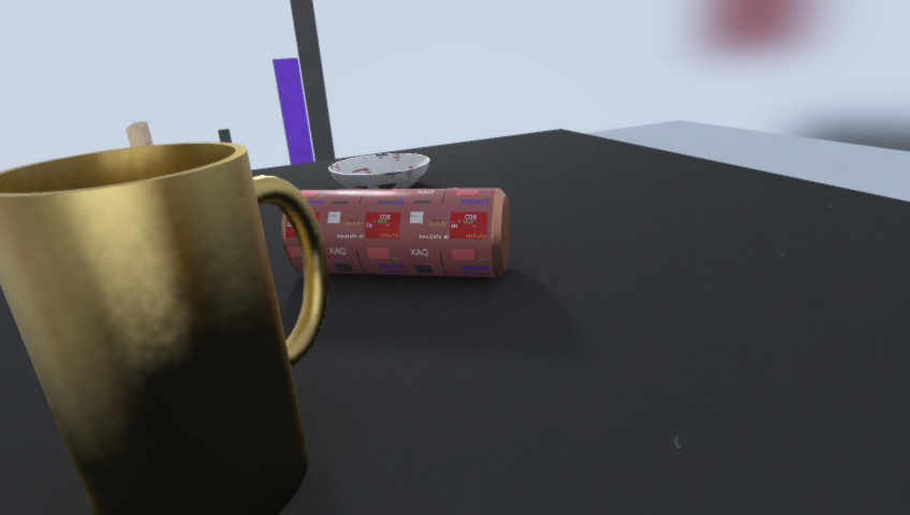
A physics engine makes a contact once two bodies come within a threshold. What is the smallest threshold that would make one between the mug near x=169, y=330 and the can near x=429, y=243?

9 cm.

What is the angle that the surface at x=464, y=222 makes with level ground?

59 deg.

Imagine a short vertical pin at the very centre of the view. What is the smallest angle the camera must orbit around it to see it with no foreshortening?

22 deg.

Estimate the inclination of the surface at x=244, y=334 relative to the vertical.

0 deg.

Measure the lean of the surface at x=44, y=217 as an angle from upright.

0 deg.

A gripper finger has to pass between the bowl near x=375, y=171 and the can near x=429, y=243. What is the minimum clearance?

13 cm.

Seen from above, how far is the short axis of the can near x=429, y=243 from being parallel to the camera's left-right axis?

77 deg.

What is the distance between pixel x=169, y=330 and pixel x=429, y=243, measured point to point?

18 cm.

